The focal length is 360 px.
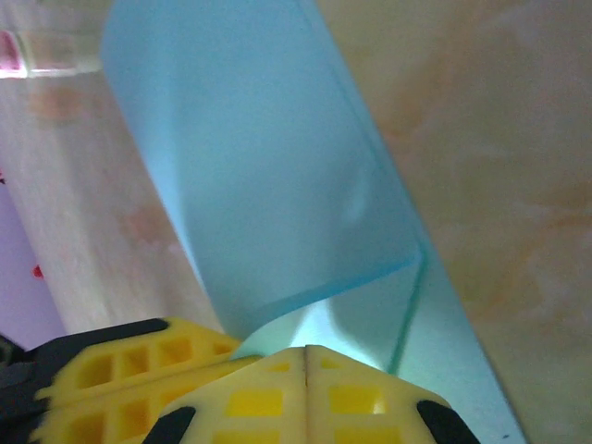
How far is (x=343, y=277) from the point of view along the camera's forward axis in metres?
0.088

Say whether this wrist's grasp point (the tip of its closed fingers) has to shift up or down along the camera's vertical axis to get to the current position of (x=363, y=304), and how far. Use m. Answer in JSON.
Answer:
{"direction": "up", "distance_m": 0.017}

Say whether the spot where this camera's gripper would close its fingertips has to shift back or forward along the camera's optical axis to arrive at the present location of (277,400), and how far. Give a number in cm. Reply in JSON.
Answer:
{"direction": "back", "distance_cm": 2.2}

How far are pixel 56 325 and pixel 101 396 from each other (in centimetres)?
64.4

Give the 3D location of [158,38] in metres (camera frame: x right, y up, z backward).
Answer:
(-0.045, 0.059, -0.115)

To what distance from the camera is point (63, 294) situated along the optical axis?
45.4 cm

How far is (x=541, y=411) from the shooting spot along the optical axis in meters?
0.063

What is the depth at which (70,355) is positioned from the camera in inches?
4.46

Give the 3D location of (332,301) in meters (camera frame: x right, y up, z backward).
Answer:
(0.009, -0.020, -0.093)

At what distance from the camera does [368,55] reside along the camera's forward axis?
6.6 cm

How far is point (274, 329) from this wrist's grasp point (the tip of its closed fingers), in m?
0.022

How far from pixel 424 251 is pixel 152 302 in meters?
0.174

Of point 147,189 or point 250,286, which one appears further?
point 147,189

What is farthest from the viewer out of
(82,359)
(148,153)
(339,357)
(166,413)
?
(148,153)

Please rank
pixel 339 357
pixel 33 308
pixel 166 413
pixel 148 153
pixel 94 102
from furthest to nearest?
1. pixel 33 308
2. pixel 94 102
3. pixel 148 153
4. pixel 339 357
5. pixel 166 413

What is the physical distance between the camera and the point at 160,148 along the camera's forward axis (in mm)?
136

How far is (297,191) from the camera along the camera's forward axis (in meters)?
0.090

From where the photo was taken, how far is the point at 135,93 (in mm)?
138

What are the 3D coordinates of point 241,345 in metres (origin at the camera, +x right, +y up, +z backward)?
(-0.018, -0.040, -0.116)

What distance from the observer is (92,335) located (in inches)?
4.72

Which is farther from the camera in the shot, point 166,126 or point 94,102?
point 94,102

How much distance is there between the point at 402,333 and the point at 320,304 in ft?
0.080

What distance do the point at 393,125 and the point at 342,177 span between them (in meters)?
0.017

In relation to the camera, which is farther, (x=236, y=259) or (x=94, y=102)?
(x=94, y=102)

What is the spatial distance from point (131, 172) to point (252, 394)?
0.422 feet

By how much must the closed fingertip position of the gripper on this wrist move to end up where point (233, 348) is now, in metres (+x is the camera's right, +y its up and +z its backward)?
(-0.023, -0.005, -0.027)

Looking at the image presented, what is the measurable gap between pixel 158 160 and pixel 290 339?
0.280ft
